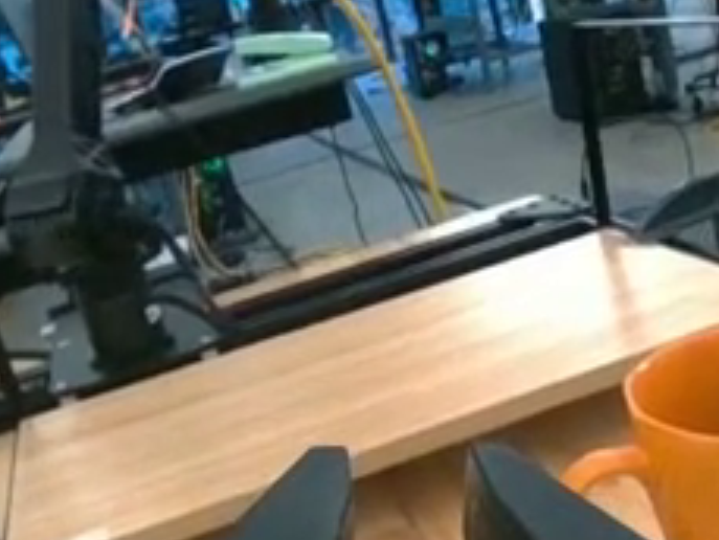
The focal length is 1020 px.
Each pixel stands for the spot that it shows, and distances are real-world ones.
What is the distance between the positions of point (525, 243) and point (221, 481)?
16.63 inches

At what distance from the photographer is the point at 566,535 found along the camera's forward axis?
0.273 feet

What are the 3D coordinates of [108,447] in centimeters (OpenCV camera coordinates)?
(-13.8, 9.7, 54.6)

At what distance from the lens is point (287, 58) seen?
125.1 centimetres

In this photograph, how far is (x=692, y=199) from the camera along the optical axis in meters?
0.757

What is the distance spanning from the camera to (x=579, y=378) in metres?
0.491

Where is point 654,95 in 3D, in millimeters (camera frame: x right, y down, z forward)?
(1319, -779, 4637)

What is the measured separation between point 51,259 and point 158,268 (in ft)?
0.410

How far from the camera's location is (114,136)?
1181mm

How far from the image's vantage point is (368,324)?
648 millimetres

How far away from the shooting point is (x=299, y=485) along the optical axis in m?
0.093

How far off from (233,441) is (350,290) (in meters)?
0.314

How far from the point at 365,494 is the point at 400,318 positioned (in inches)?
5.82

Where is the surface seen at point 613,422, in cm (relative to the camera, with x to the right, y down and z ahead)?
(13.1, 7.9, 52.6)

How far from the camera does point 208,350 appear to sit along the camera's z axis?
73.4cm

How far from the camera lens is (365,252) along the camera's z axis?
0.881 meters

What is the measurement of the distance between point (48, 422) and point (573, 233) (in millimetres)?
432
